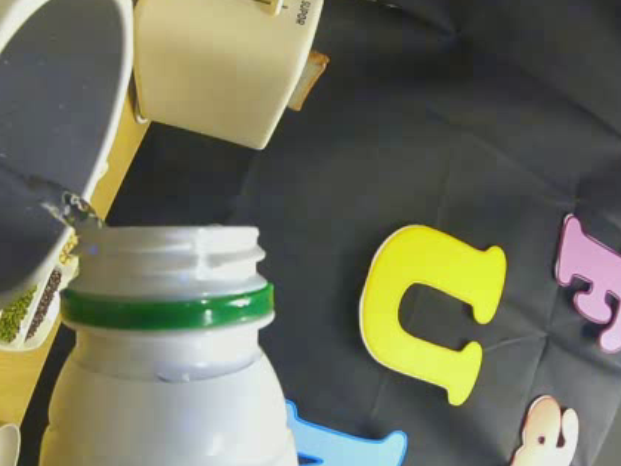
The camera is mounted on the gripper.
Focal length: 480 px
Work out how far point (142, 130) is from the camera's viewpoint.
a) 102.1 cm
b) 63.5 cm
c) 263.8 cm
d) 164.1 cm
=> b
Say which is nearer to the lens: the cream toaster near (225, 49) or point (308, 425).
a) point (308, 425)
b) the cream toaster near (225, 49)
=> b
Let me know the depth of point (494, 261).
a) 143.8 cm
b) 63.3 cm
c) 42.0 cm
d) 95.4 cm
=> d
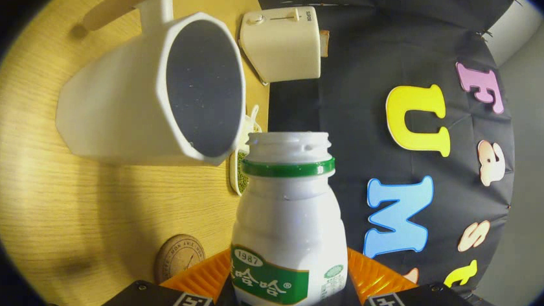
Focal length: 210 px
Work out how far the white cup near (144, 97) is from the camera's viewpoint.
a) 1.8 cm
b) 3.1 cm
c) 8.5 cm
d) 5.1 cm
=> d
Say which is nearer to the lens: point (426, 81) or the cream toaster near (282, 44).
a) point (426, 81)
b) the cream toaster near (282, 44)
=> b
Let me know the depth of point (307, 222).
a) 33.4 cm
b) 16.0 cm
c) 7.6 cm
d) 3.6 cm
=> c
